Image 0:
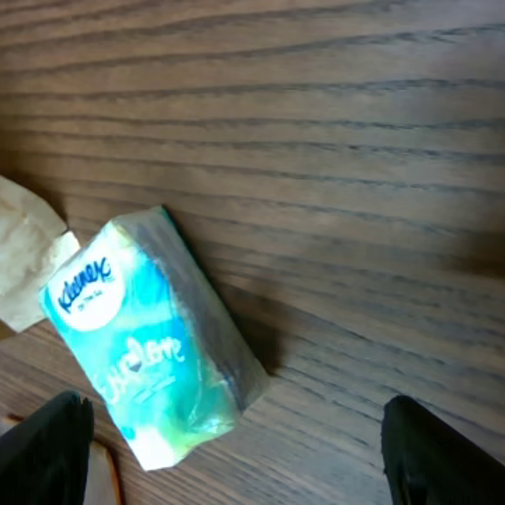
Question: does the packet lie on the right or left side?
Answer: Left

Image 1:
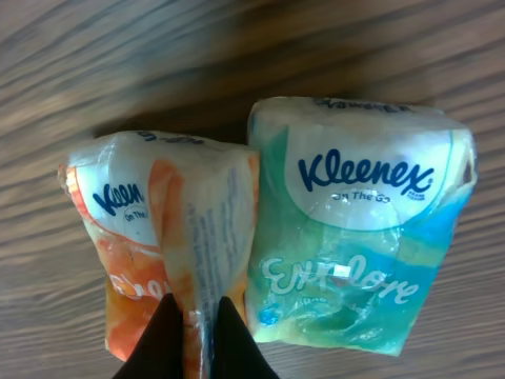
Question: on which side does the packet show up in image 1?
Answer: Right

